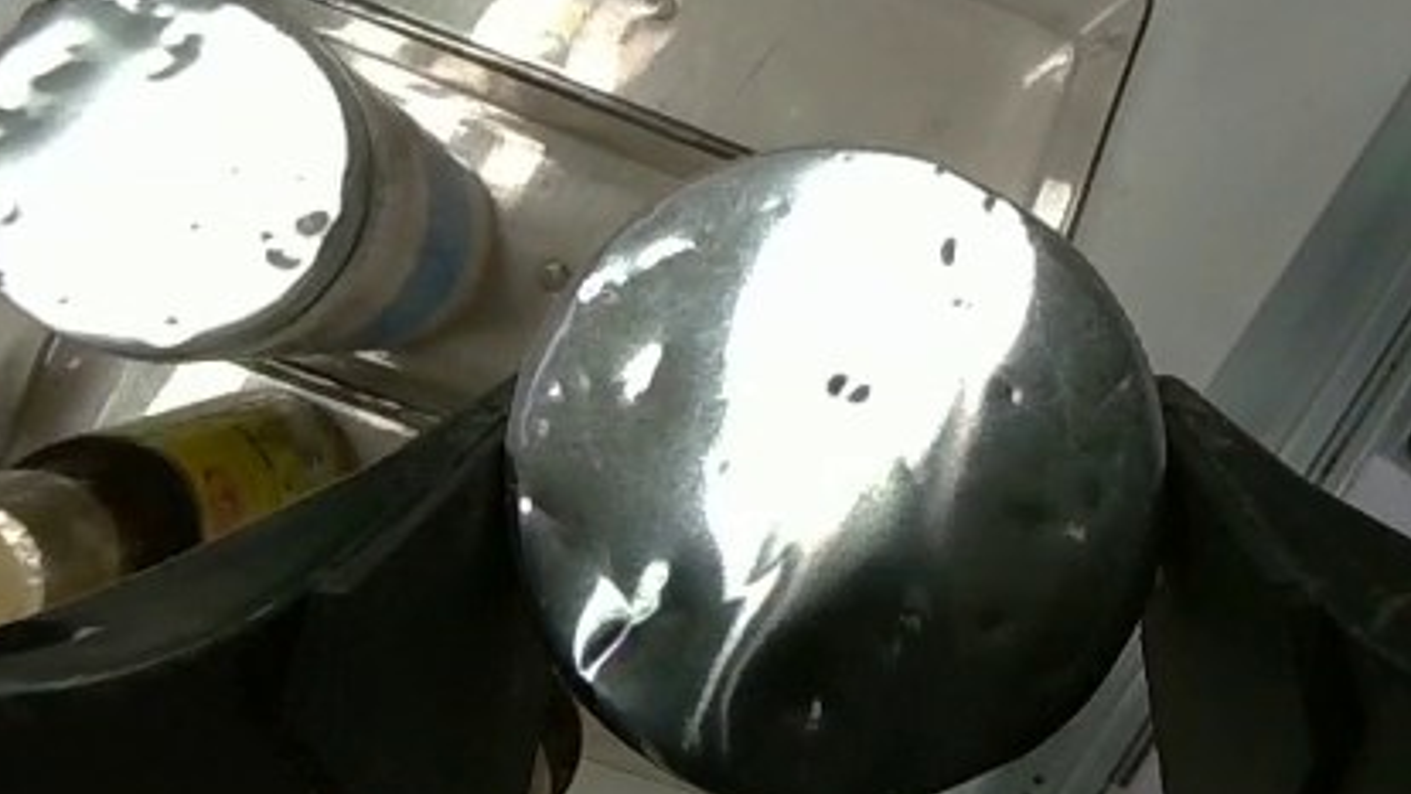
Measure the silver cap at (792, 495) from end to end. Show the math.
True size ≈ 5.9 cm
Endpoints: (535, 595), (1145, 358)
Apparent size = √((1145 - 535)² + (595 - 358)²) = 654 px
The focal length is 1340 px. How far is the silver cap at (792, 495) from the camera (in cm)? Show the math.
Depth = focal length × true size / apparent size = 1340 × 5.9 / 654 = 12.1 cm
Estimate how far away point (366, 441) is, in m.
0.34
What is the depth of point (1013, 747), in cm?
11.6
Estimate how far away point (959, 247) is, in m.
0.12
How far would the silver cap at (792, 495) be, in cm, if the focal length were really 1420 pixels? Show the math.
Depth = focal length × true size / apparent size = 1420 × 5.9 / 654 = 12.8 cm
